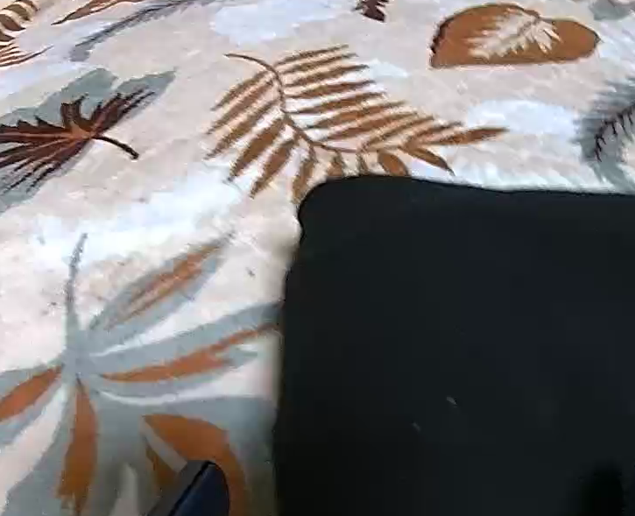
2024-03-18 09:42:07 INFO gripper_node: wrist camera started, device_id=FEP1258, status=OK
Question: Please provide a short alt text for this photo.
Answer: Dark fabric rests on a pale surface printed with leaves.

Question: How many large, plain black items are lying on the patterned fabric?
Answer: One

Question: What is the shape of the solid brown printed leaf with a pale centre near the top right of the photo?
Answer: Heart-shaped

Question: Need to know the nearer one: the point at pixel x=541, y=406 or the leaf-patterned blanket at pixel x=43, y=231.
Answer: The point at pixel x=541, y=406, by the look of it.

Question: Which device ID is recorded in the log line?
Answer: The recorded device ID is FEP1258.

Question: How far into the scene is the spot at x=504, y=473, counting from the camera?
Answer: 0.112 metres from the camera.

